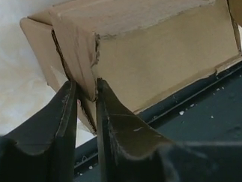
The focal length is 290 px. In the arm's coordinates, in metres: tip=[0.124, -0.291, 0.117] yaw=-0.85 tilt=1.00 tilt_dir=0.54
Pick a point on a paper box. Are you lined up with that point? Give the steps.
Paper box: at (162, 49)
Spot straight below the gripper: (85, 87)
Gap right in the picture ≈ 0.044 m
Gap up in the picture ≈ 0.020 m
Picture right, in the arm's axes = (cos(yaw), sin(yaw)) = (cos(-0.85), sin(-0.85)) = (0.660, -0.751)
Picture up, in the arm's axes = (-sin(yaw), cos(yaw)) = (0.751, 0.660)
Move = gap right × picture right + gap up × picture up = 0.044 × (0.660, -0.751) + 0.020 × (0.751, 0.660) = (0.044, -0.020) m
Goal = tip + move = (0.124, -0.291) + (0.044, -0.020) = (0.168, -0.311) m
Length of the move = √(0.044² + (-0.020)²) = 0.048 m
Lined up (within 0.02 m)? 0.048 ≥ 0.02, so no
